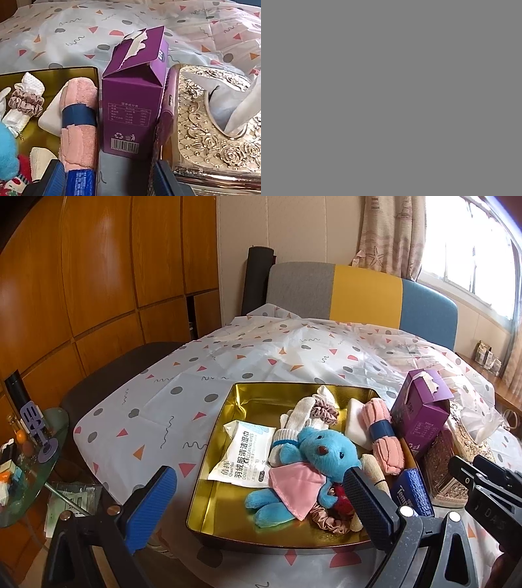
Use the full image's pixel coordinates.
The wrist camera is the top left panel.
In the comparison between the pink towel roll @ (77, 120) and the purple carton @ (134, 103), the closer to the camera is the purple carton.
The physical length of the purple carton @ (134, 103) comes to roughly 157 mm.
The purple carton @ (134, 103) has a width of 61 mm.
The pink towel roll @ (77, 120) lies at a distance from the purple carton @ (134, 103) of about 76 mm.
